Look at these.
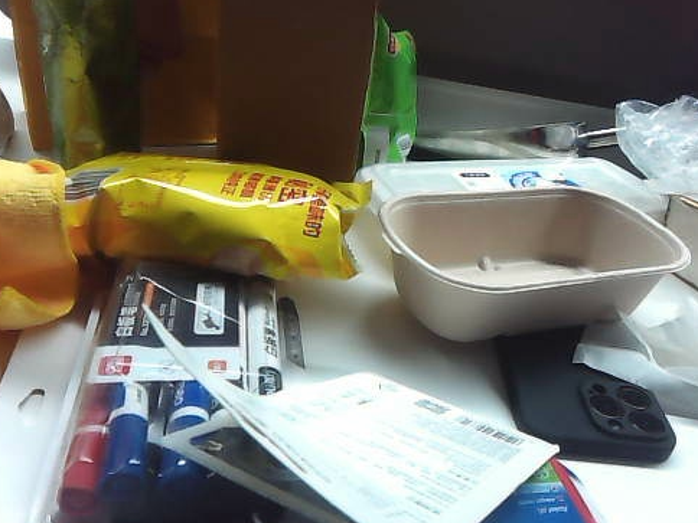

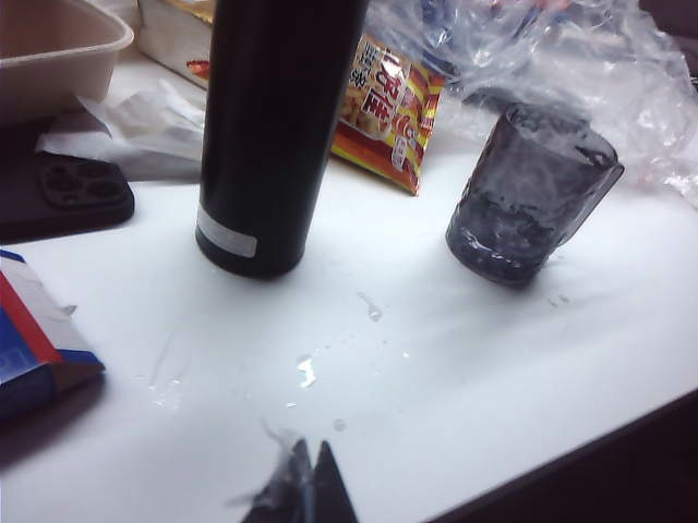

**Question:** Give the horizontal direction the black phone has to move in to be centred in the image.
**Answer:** Right

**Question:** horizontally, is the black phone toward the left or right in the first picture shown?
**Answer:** Right

